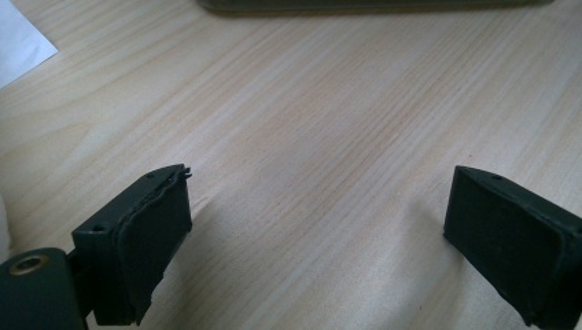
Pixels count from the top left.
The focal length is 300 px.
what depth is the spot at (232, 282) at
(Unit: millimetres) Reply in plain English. Roughly 92 millimetres.
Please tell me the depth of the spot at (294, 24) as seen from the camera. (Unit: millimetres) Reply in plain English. Around 147 millimetres.
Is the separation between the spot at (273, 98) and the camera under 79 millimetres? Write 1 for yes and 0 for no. 0
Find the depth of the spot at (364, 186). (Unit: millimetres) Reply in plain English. Approximately 107 millimetres.
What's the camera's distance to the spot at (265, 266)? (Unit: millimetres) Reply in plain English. About 94 millimetres.
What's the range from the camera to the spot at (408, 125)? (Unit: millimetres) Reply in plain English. Maybe 119 millimetres.
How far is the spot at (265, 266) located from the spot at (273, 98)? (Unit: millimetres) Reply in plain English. 68 millimetres or so.
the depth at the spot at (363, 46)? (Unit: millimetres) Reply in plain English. Somewhere near 140 millimetres.
